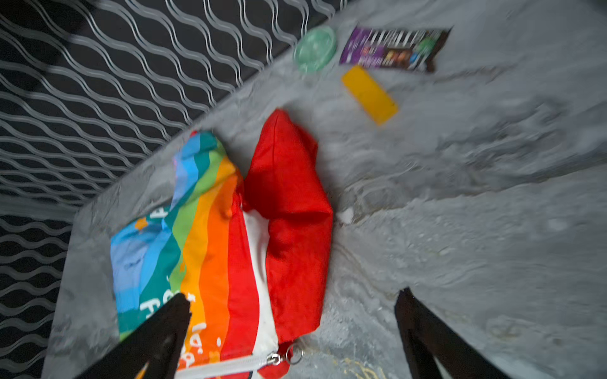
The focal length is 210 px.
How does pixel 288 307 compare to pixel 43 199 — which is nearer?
pixel 288 307

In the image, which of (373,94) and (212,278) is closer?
(212,278)

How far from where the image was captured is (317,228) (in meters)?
0.24

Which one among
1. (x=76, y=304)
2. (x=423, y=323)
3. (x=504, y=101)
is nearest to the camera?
(x=423, y=323)

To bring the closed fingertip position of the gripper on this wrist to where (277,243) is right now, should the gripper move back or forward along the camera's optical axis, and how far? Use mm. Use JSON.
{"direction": "forward", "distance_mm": 141}

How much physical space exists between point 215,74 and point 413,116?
389mm

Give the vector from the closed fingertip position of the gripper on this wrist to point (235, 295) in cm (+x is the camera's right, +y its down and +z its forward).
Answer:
(-6.0, 6.3, 13.5)

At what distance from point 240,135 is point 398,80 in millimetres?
272

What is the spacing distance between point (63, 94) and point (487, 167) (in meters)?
0.70

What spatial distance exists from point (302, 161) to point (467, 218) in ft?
0.60

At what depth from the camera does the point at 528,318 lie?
0.17m

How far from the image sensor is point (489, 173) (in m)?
0.21

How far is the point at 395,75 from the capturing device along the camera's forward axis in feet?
0.93

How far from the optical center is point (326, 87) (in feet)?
1.10

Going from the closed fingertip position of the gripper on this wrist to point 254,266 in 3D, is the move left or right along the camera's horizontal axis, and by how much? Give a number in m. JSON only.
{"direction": "left", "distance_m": 0.038}

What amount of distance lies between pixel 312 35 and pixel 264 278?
14.16 inches

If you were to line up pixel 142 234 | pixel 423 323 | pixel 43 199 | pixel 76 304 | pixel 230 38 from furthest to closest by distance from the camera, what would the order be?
pixel 43 199
pixel 76 304
pixel 230 38
pixel 142 234
pixel 423 323

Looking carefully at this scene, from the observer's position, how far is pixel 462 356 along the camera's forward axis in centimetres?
6.2

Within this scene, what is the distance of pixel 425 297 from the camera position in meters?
0.21

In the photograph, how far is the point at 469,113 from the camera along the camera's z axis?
23.1cm

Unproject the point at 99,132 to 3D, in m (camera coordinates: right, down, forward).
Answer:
(-0.458, -0.116, 0.504)

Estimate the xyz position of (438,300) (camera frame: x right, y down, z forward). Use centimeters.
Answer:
(13.9, 10.3, 20.1)

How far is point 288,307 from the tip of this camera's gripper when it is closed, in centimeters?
15.1

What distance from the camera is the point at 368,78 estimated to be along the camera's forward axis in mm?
286

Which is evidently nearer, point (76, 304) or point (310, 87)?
point (310, 87)

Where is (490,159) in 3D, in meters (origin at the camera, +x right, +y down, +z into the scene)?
(0.198, -0.023, 0.212)

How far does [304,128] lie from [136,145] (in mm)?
485
